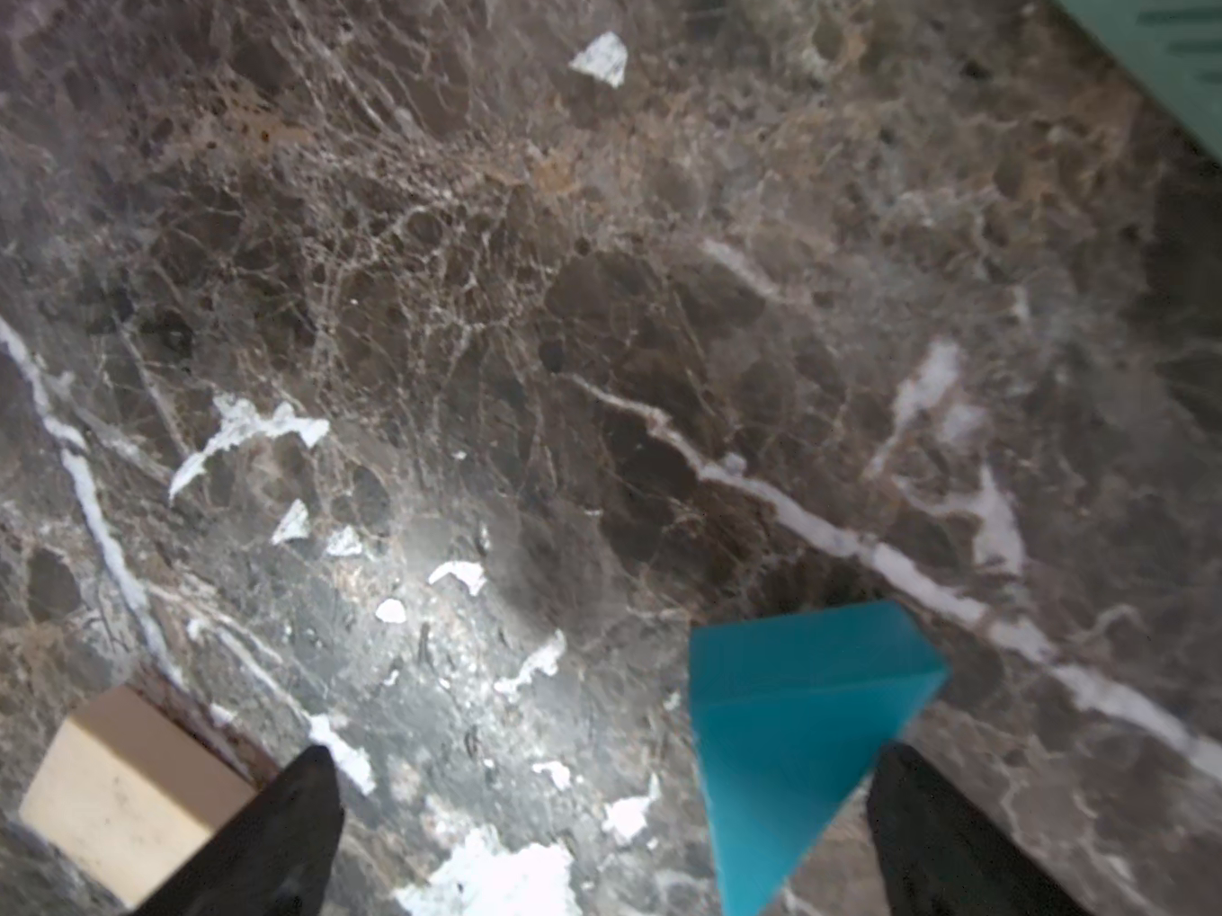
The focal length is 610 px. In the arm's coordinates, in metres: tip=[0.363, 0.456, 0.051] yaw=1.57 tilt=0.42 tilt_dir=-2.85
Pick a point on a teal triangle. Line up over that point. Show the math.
Teal triangle: at (808, 689)
Going straight down, the gripper lands at: (627, 678)
Gap right in the picture ≈ 0.031 m
Gap up in the picture ≈ 0.014 m
Picture right, in the arm's axes = (cos(yaw), sin(yaw)) = (cos(1.57), sin(1.57)) = (0.001, 1.000)
Picture up, in the arm's axes = (-sin(yaw), cos(yaw)) = (-1.000, 0.001)
Move = gap right · picture right + gap up · picture up = 0.031 · (0.001, 1.000) + 0.014 · (-1.000, 0.001) = (-0.014, 0.031) m
Target = tip + move = (0.363, 0.456) + (-0.014, 0.031) = (0.349, 0.487) m
Distance to move = √((-0.014)² + 0.031²) = 0.034 m
Lined up to begin with (within 0.02 m)? 0.034 ≥ 0.02, so no
